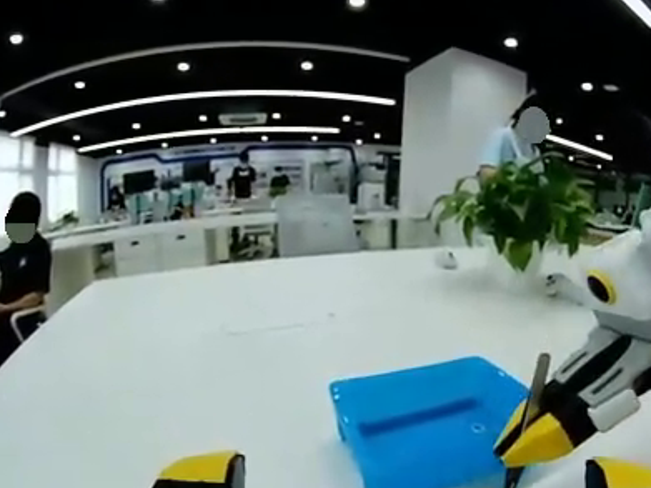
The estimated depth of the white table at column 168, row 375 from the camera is 42 centimetres.
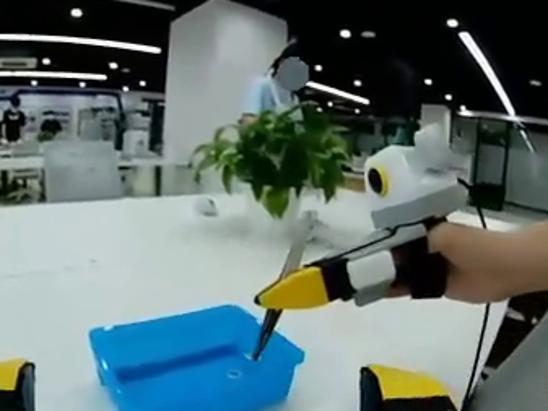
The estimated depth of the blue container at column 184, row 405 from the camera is 21 centimetres.
